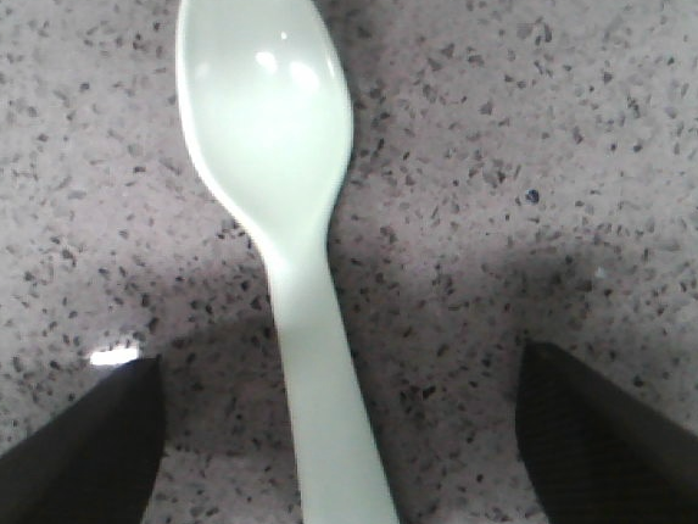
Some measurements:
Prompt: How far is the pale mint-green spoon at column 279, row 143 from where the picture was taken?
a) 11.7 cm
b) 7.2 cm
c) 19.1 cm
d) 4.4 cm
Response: a)

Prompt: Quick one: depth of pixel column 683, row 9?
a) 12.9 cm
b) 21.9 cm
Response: a)

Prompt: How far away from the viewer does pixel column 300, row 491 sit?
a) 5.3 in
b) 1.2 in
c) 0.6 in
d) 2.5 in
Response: a)

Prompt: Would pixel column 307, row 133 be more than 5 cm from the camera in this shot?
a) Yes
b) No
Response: a)

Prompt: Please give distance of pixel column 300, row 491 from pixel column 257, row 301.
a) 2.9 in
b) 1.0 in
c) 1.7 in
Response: c)

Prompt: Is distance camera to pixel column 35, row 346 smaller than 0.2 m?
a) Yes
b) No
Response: a)

